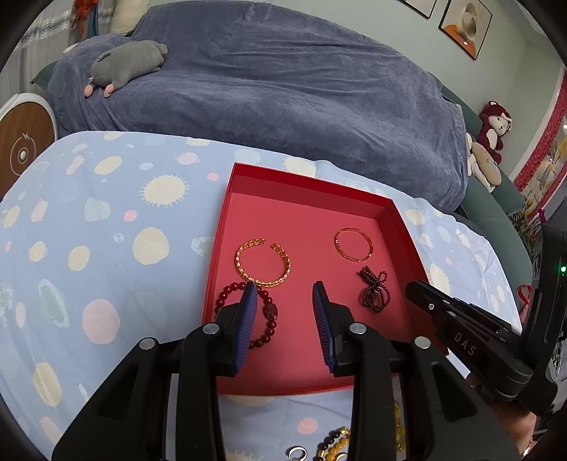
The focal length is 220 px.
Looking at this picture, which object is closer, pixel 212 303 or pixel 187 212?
pixel 212 303

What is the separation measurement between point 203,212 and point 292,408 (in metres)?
0.237

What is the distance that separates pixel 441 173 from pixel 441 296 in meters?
1.069

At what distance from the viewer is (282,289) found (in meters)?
0.221

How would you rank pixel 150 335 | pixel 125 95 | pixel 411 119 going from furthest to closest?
pixel 411 119, pixel 125 95, pixel 150 335

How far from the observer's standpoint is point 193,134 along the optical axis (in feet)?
2.282

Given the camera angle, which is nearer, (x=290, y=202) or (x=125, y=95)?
(x=290, y=202)

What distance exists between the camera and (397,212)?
0.295 metres

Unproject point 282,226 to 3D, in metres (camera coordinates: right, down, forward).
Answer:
(-0.002, -0.006, 0.276)

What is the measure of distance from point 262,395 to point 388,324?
0.545 ft

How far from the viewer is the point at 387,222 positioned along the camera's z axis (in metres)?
0.314

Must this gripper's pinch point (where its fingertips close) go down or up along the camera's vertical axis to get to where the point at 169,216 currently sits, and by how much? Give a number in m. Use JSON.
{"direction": "up", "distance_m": 0.052}

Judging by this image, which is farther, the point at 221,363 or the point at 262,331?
the point at 262,331

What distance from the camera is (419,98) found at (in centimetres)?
100.1

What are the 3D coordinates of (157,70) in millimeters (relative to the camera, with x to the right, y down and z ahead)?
(-672, -850, 779)

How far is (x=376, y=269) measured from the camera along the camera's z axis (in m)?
0.273

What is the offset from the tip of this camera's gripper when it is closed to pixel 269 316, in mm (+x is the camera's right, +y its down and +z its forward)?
(-14, 47, 65)

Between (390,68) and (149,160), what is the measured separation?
55.63 inches

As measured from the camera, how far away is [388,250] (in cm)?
30.0

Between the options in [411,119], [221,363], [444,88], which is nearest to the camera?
[221,363]

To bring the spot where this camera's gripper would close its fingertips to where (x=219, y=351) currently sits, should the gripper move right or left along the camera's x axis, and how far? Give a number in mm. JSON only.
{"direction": "left", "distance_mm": 23}

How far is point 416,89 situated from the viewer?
1.004m

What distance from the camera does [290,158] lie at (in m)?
0.396

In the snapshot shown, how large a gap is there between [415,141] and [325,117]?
0.558 meters

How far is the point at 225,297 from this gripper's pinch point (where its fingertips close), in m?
0.089

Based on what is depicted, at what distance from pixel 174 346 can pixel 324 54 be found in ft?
4.266

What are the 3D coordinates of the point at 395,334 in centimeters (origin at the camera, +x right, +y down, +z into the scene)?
(13.3, 12.4, 21.5)
